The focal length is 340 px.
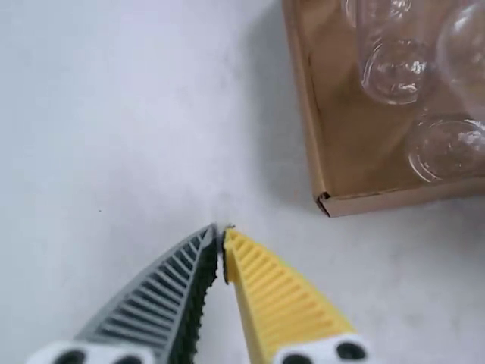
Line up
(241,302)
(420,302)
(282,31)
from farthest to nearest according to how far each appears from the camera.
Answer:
1. (282,31)
2. (420,302)
3. (241,302)

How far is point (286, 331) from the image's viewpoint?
0.280 feet

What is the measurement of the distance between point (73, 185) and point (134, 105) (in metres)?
0.069

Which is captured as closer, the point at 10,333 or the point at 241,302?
the point at 241,302

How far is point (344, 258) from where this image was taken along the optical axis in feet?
0.551

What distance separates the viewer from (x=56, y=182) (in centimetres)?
24.2

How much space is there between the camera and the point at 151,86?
235 millimetres

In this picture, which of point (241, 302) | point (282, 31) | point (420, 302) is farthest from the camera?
point (282, 31)

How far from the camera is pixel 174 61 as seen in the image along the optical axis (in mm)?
234

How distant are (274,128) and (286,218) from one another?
2.09 inches

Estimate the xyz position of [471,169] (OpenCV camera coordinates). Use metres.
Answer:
(0.106, -0.007, 0.158)

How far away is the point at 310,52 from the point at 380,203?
0.328ft

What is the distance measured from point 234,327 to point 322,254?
5.9 centimetres

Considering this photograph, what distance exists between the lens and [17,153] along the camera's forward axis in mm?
262

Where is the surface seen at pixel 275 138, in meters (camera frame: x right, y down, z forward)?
(0.019, -0.026, 0.196)

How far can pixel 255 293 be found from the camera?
99 mm

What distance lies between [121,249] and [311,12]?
0.185m

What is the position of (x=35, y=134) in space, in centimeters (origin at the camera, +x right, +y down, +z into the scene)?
(-15.8, -3.7, 26.1)

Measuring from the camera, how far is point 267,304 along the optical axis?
9.5 cm

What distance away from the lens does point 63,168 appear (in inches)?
9.58

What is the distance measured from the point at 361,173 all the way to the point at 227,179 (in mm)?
74

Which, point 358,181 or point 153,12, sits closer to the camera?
point 358,181

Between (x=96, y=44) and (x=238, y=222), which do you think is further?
(x=96, y=44)
